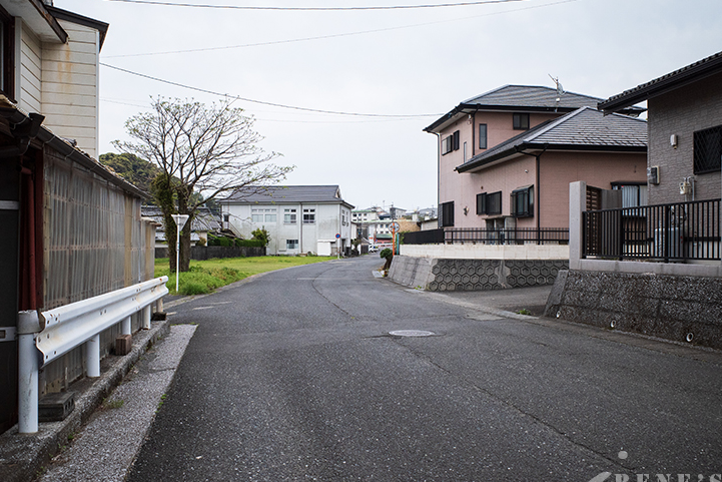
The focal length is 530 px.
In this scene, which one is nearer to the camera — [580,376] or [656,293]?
[580,376]

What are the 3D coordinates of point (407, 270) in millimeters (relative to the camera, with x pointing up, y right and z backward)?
(-1244, 1951, -22529)

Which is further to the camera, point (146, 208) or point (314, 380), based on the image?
point (146, 208)

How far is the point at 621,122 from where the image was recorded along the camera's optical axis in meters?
22.8

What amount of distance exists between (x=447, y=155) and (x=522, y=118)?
446 cm

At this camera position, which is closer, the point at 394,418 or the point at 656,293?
the point at 394,418

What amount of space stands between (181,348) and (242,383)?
241cm

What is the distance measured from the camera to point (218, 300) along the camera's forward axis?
51.2ft

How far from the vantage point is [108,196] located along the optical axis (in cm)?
601

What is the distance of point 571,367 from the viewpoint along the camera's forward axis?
6364mm

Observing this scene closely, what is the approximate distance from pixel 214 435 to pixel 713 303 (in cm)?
741

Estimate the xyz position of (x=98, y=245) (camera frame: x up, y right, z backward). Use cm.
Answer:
(-4, -285, -562)

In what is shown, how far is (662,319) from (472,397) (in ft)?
17.2

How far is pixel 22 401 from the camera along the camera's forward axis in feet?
11.4

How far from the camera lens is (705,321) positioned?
790 centimetres

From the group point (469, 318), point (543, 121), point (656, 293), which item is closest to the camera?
point (656, 293)

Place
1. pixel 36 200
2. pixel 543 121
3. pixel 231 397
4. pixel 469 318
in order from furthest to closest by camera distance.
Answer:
pixel 543 121
pixel 469 318
pixel 231 397
pixel 36 200

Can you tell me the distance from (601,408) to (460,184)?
23303 millimetres

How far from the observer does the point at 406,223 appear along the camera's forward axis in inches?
2184

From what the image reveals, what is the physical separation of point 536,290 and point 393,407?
13524 mm

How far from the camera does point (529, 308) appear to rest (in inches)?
507

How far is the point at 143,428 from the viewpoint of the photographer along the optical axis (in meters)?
4.12

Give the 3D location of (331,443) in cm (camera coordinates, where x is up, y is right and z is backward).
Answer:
(-150, -22, -388)
